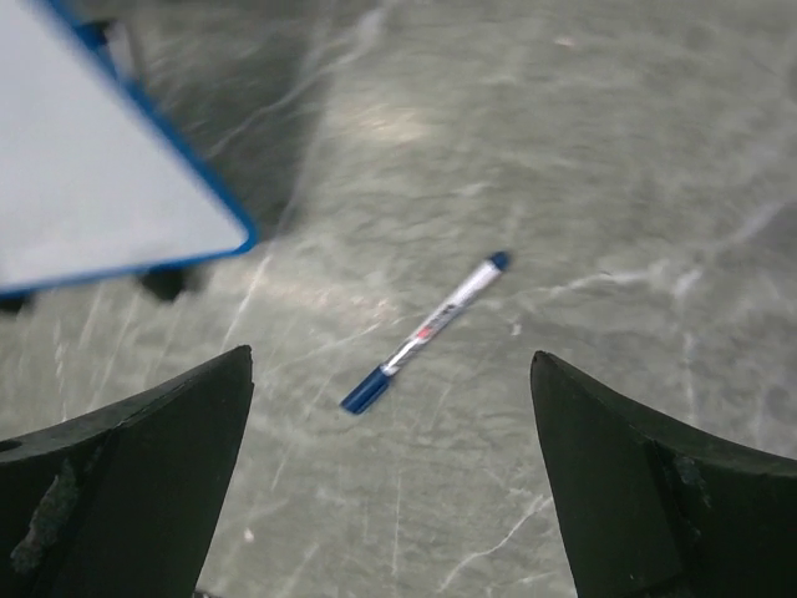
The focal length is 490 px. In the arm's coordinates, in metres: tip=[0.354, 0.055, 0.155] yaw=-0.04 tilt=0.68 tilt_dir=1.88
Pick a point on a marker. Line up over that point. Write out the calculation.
Marker: pixel (375, 385)
Where the gripper would land: (466, 271)
Error right in the image ~ -0.053 m
Error up in the image ~ -0.073 m
Image right, in the arm's axes = (cos(yaw), sin(yaw)) = (cos(-0.04), sin(-0.04)) = (0.999, -0.040)
Image up, in the arm's axes = (-sin(yaw), cos(yaw)) = (0.040, 0.999)
Move = error right * image right + error up * image up = -0.053 * (0.999, -0.040) + (-0.073) * (0.040, 0.999) = (-0.056, -0.071) m
Goal = tip + move = (0.354, 0.055) + (-0.056, -0.071) = (0.298, -0.016) m
Distance to move = sqrt((-0.056)**2 + (-0.071)**2) = 0.090 m
Lined up before moving (within 0.02 m)? 0.090 >= 0.02, so no
